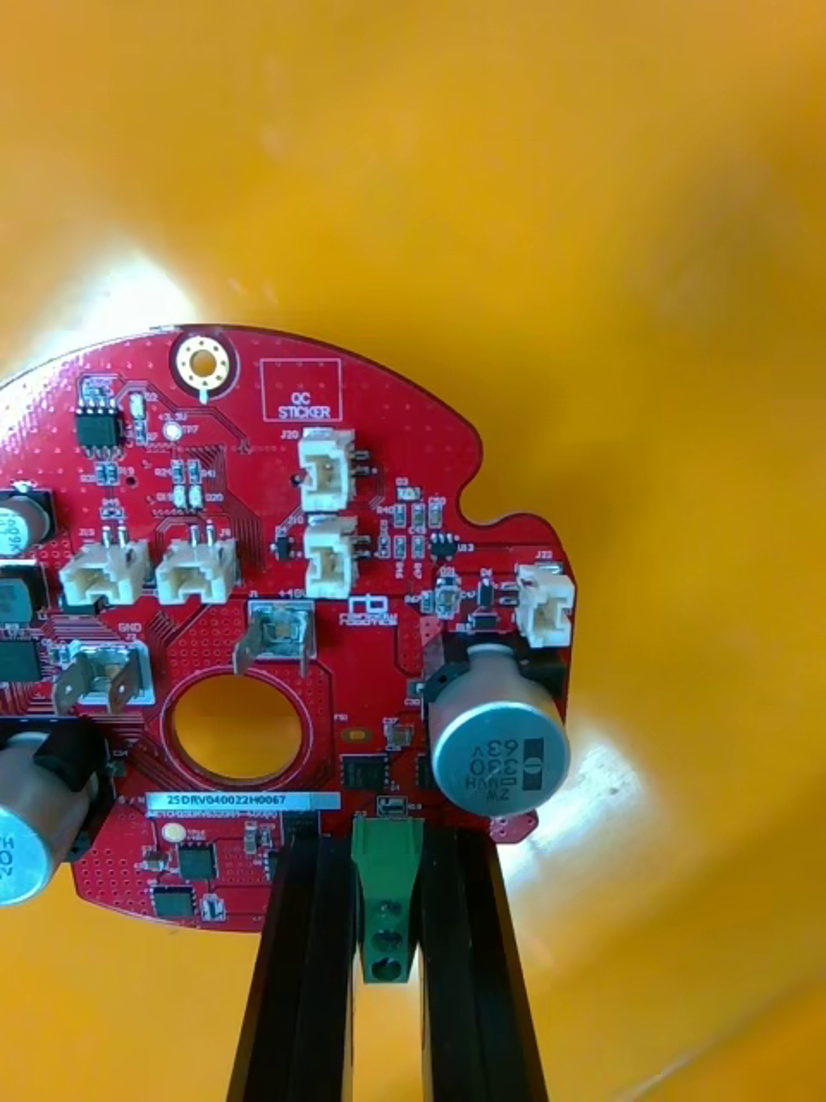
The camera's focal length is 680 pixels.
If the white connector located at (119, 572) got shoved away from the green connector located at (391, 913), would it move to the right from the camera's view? no
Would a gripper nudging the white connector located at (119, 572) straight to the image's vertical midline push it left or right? right
